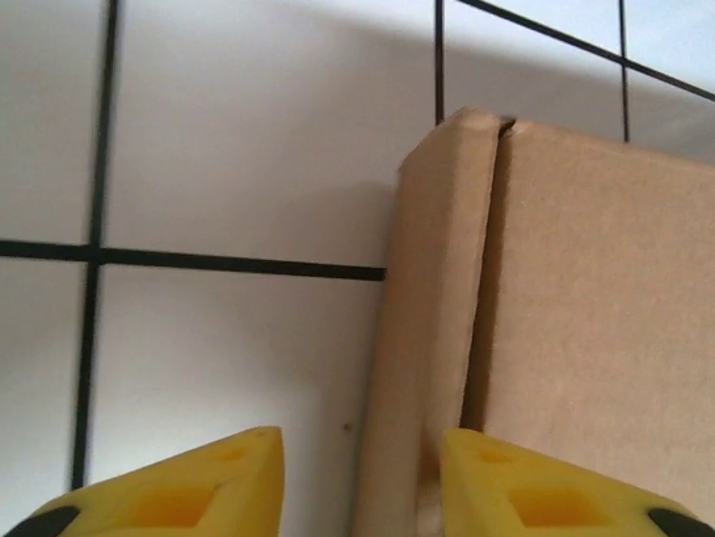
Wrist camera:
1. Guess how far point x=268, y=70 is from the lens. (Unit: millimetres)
144 mm.
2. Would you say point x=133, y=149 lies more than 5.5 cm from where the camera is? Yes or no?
Yes.
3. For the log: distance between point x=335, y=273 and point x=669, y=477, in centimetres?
10.0 cm.
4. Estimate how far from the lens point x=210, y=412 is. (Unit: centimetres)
12.9 cm.
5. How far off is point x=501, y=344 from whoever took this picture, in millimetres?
108 mm.
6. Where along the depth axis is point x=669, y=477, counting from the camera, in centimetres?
12.9 cm.
